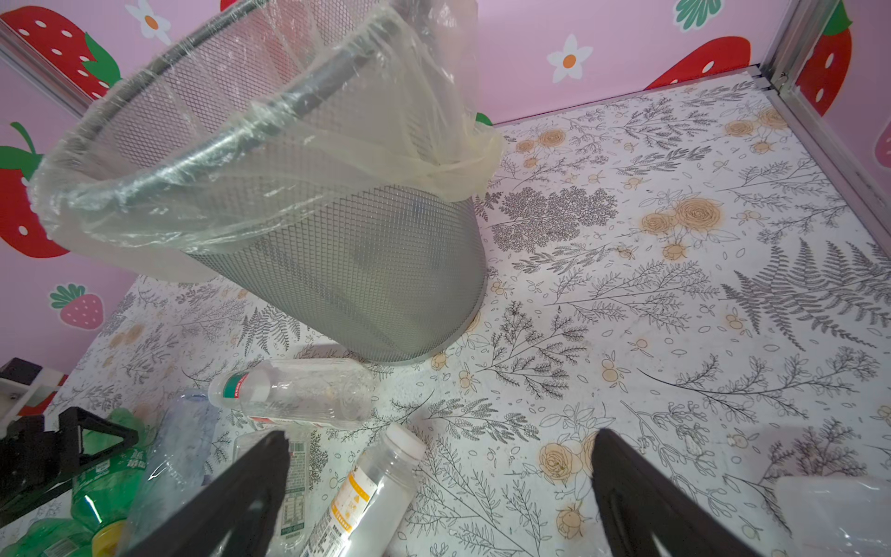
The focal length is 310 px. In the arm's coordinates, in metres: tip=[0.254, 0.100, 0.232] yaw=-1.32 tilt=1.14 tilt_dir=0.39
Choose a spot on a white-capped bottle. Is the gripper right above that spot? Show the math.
White-capped bottle: at (354, 530)
Where the gripper would land: (521, 502)
Gap right in the picture ≈ -0.127 m
Gap up in the picture ≈ -0.018 m
Picture right, in the arm's axes = (cos(yaw), sin(yaw)) = (cos(-1.32), sin(-1.32)) = (0.248, -0.969)
Picture up, in the arm's axes = (-sin(yaw), cos(yaw)) = (0.969, 0.248)
Move = gap right × picture right + gap up × picture up = -0.127 × (0.248, -0.969) + (-0.018) × (0.969, 0.248) = (-0.049, 0.119) m
Goal = tip + move = (0.254, 0.100) + (-0.049, 0.119) = (0.205, 0.219) m
Length of the move = √((-0.049)² + 0.119²) = 0.129 m
Lined up (within 0.02 m)? 0.129 ≥ 0.02, so no
